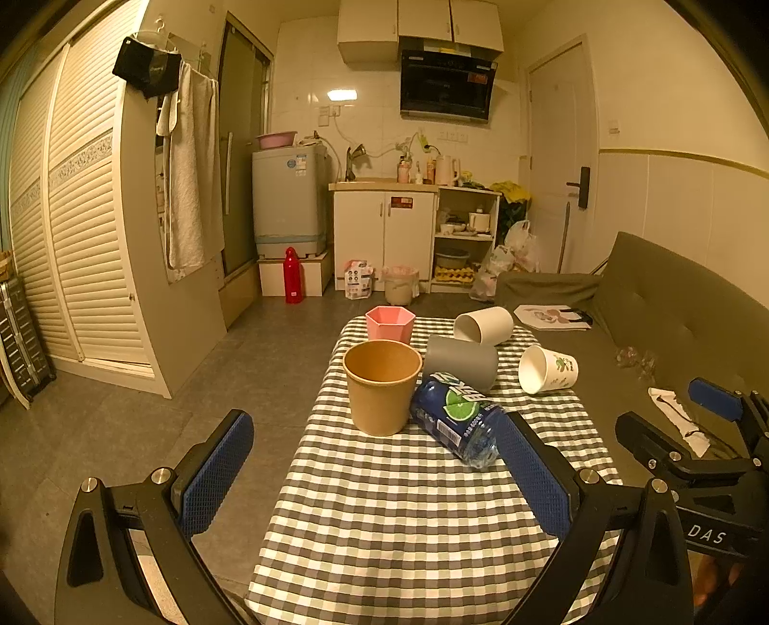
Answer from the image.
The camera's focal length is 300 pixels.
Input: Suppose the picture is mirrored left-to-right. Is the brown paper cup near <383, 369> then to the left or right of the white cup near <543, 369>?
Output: Right.
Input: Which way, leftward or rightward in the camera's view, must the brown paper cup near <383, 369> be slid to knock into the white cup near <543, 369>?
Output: Rightward.
